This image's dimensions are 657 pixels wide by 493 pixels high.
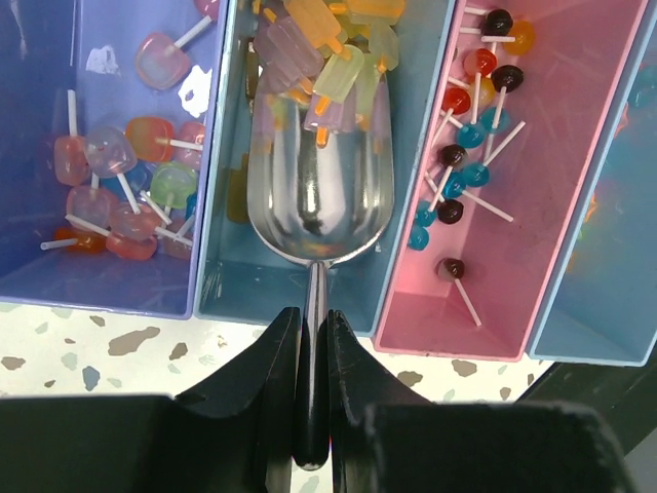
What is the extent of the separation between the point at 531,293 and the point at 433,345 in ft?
0.164

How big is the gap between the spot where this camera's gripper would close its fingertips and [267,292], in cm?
4.7

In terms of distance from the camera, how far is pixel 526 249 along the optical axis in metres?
0.190

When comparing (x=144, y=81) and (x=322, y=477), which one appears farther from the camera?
(x=322, y=477)

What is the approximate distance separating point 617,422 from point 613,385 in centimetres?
3.5

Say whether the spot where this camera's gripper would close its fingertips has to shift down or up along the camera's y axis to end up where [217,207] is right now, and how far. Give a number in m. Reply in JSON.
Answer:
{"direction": "up", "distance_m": 0.041}

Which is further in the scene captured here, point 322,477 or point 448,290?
point 322,477

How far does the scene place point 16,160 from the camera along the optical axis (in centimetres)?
15.0

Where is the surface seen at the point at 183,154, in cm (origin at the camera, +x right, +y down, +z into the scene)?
(-7.4, -4.6, 19.4)

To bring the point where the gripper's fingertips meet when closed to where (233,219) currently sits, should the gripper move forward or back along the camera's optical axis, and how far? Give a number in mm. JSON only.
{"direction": "forward", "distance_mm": 57}

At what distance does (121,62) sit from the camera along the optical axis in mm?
183

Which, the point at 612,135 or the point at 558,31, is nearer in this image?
the point at 612,135

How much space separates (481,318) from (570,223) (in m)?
0.064

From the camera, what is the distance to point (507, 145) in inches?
8.46

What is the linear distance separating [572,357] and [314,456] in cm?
16.1

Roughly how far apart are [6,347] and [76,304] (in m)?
0.108

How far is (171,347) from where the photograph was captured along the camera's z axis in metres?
0.232

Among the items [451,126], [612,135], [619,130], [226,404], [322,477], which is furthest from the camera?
[322,477]

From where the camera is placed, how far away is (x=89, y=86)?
0.602 ft

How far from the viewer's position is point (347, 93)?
151 mm

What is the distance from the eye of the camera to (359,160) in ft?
0.491

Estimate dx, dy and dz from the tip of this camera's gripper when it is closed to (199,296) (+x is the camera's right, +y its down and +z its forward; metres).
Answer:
(-0.044, -0.007, 0.004)

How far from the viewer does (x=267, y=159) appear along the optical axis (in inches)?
5.64

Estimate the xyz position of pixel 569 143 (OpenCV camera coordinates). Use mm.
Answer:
(105, -48, 178)

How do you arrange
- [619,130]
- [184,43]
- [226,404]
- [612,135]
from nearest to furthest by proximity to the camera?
[226,404] < [612,135] < [184,43] < [619,130]

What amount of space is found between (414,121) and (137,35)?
0.434 feet

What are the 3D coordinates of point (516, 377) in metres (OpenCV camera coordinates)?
(0.129, 0.090, 0.281)
